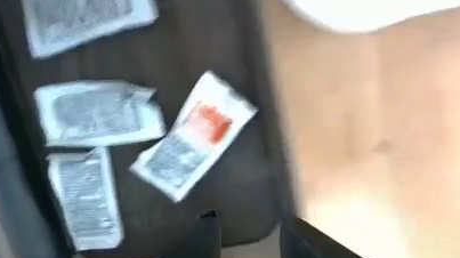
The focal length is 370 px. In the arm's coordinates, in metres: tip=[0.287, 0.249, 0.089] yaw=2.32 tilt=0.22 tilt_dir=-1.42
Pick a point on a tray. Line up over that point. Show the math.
Tray: pixel (203, 37)
Where the gripper would land: (274, 174)
Error right in the image ≈ -0.033 m
Error up in the image ≈ 0.065 m
Image right, in the arm's axes = (cos(yaw), sin(yaw)) = (cos(2.32), sin(2.32)) = (-0.681, 0.732)
Image up, in the arm's axes = (-sin(yaw), cos(yaw)) = (-0.732, -0.681)
Move = error right · image right + error up · image up = -0.033 · (-0.681, 0.732) + 0.065 · (-0.732, -0.681) = (-0.025, -0.068) m
Goal = tip + move = (0.287, 0.249) + (-0.025, -0.068) = (0.262, 0.181) m
Length of the move = √((-0.025)² + (-0.068)²) = 0.072 m
Lined up before moving (within 0.02 m)? 0.072 ≥ 0.02, so no
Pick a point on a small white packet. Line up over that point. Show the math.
Small white packet: pixel (172, 163)
Where the gripper would land: (274, 174)
Error right in the image ≈ -0.049 m
Error up in the image ≈ 0.006 m
Image right, in the arm's axes = (cos(yaw), sin(yaw)) = (cos(2.32), sin(2.32)) = (-0.681, 0.732)
Image up, in the arm's axes = (-sin(yaw), cos(yaw)) = (-0.732, -0.681)
Move = error right · image right + error up · image up = -0.049 · (-0.681, 0.732) + 0.006 · (-0.732, -0.681) = (0.029, -0.040) m
Goal = tip + move = (0.287, 0.249) + (0.029, -0.040) = (0.316, 0.209) m
Length of the move = √(0.029² + (-0.040)²) = 0.049 m
Lined up before moving (within 0.02 m)? 0.049 ≥ 0.02, so no
